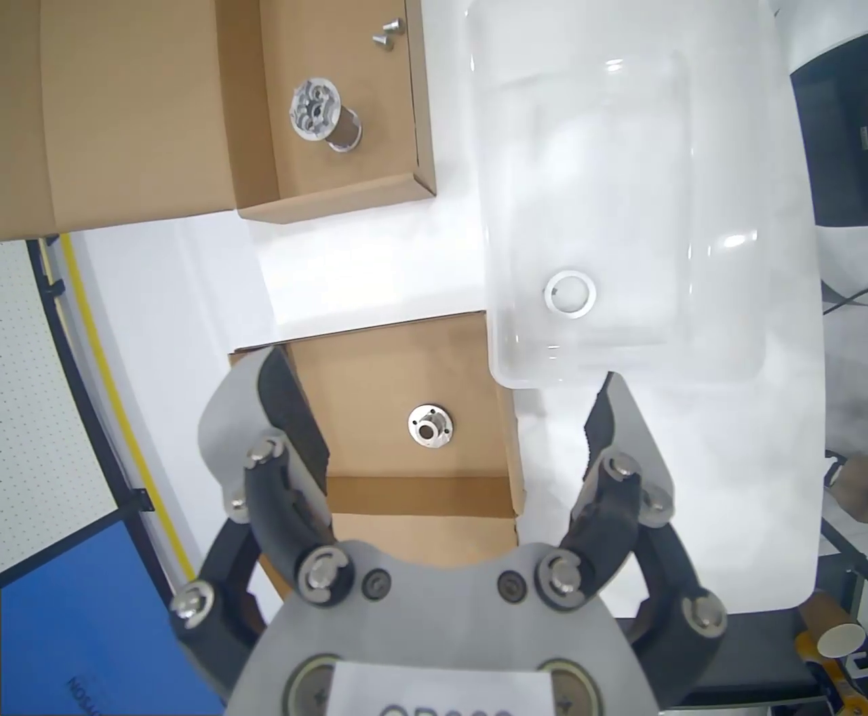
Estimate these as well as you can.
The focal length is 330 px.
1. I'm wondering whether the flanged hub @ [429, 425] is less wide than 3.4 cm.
No
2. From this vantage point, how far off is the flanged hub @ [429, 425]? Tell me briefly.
The depth is 38.5 cm.
